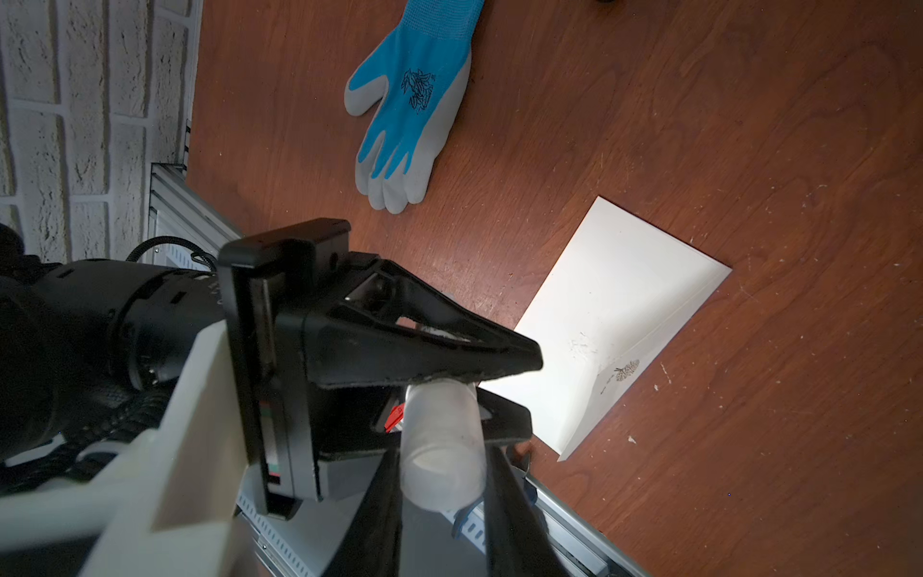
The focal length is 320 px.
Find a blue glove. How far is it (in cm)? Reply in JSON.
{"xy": [411, 75], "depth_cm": 30.8}
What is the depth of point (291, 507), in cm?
12.4
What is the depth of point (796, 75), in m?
0.21
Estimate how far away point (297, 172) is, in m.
0.41
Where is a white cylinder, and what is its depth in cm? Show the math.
Location: (443, 465)
Opposite edges: (401, 445), (483, 445)
Apparent size = 483 − 401 = 82 px
Actual size ≈ 2.2 cm
Depth = focal length × actual size / apparent size = 320 × 2.2 / 82 = 8.6 cm
